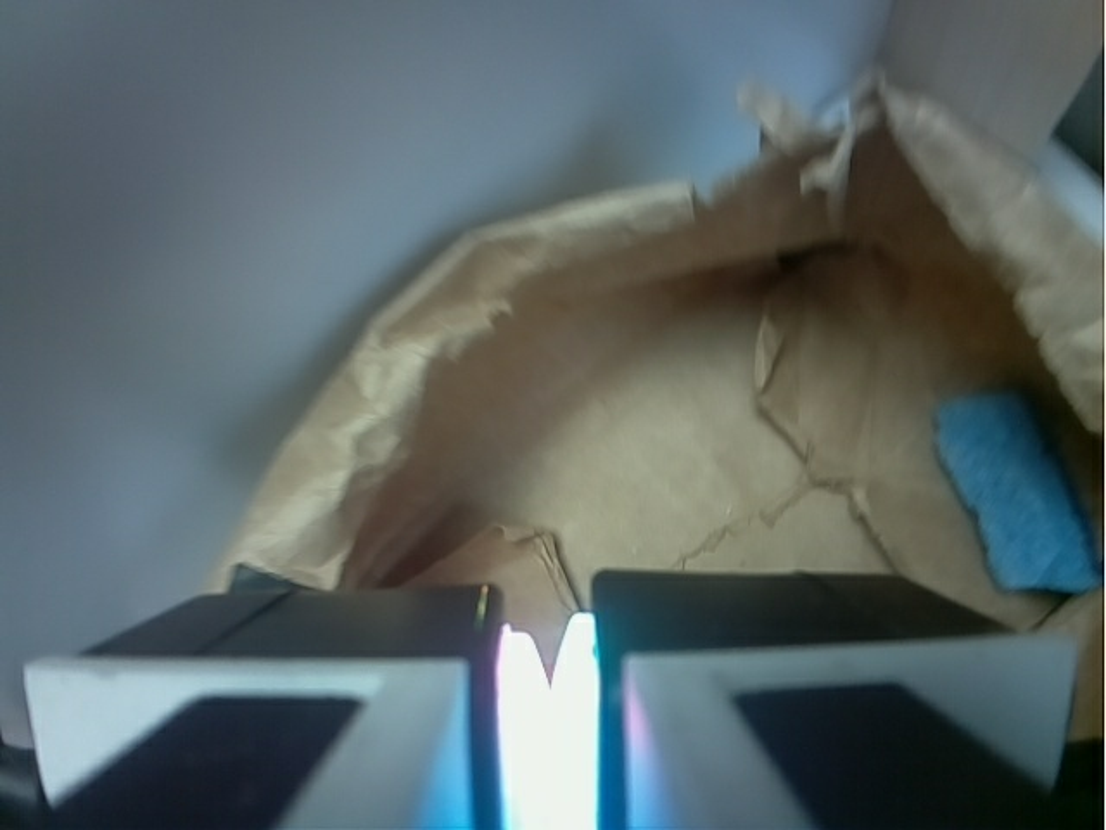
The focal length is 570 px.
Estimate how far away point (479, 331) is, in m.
0.161
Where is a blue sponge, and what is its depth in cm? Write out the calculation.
Position in the image: (1017, 490)
Edges: (971, 396), (1060, 591)
Apparent span = sqrt((1060 - 971)**2 + (591 - 396)**2) = 214 px
Real span ~ 7.3 cm
Depth = focal length * real span / apparent span = 570 * 7.3 / 214 = 19.4 cm
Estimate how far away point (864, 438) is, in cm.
20.9
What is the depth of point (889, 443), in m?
0.207
